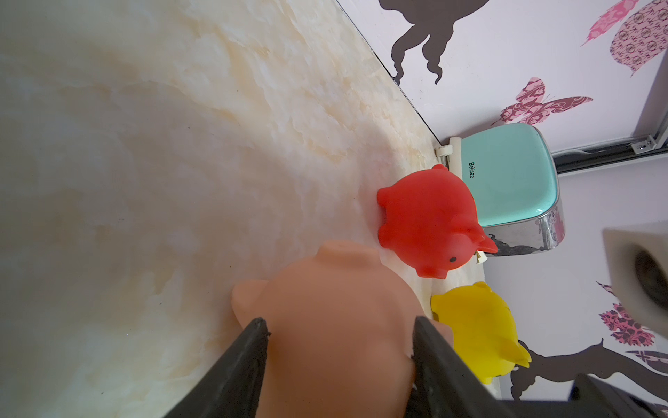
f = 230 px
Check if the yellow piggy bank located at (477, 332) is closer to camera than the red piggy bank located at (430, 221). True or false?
false

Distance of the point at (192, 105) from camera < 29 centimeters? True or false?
true

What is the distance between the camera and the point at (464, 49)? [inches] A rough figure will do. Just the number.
17

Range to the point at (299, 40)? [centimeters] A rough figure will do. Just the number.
24

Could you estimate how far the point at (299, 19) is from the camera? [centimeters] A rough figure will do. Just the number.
24

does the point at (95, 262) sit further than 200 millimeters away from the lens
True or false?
false

